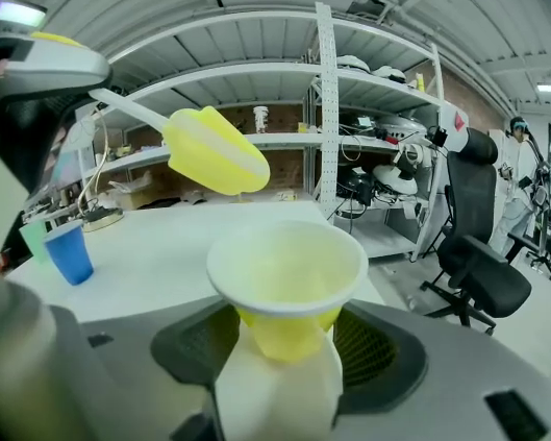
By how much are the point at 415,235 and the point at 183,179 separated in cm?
247.9

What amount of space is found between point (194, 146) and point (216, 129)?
2.2 cm

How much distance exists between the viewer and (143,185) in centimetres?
114.9

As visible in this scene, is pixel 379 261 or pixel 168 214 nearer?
pixel 168 214

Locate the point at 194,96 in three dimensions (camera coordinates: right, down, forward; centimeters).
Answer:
(-67.1, -99.5, 101.2)

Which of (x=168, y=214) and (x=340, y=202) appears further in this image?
(x=340, y=202)

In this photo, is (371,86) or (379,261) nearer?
(371,86)

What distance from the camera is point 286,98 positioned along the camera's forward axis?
4.031 feet

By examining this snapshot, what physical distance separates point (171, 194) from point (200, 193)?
70.4 cm

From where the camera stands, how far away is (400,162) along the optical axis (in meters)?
1.00

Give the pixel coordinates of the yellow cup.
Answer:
(287, 274)

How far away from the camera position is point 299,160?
5.058ft

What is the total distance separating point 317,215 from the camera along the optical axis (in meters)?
0.37

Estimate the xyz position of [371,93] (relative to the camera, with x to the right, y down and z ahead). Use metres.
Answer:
(0.745, -1.028, 0.922)

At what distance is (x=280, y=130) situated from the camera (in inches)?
56.54

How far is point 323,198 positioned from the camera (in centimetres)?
99.4

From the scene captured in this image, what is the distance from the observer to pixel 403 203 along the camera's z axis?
988mm

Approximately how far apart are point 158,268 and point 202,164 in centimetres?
16.2
